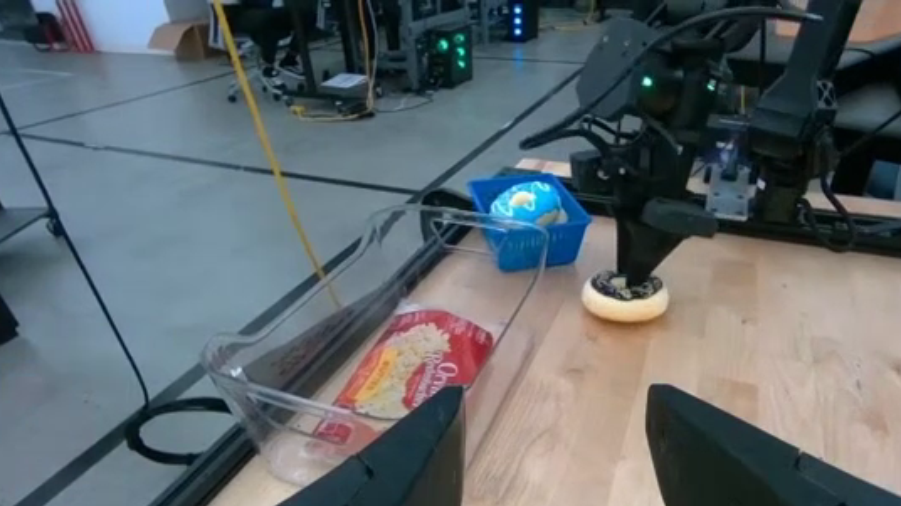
- Is the separation between the donut at (627, 305) and the tool tip below 870 mm?
(a) Yes
(b) No
- a
